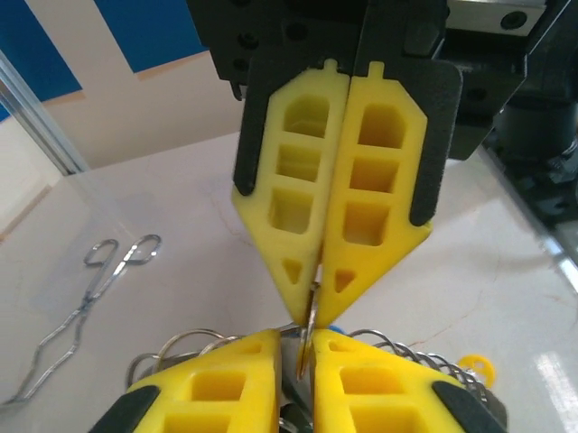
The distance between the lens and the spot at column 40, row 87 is 67.3 cm.
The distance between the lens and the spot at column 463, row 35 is 10.2 cm.
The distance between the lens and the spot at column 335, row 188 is 8.6 cm.
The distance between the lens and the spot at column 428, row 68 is 8.3 cm.
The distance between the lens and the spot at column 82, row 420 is 28.4 cm.
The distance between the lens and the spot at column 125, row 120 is 70.8 cm.
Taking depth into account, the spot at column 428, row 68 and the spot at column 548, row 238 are 27.7 cm apart.
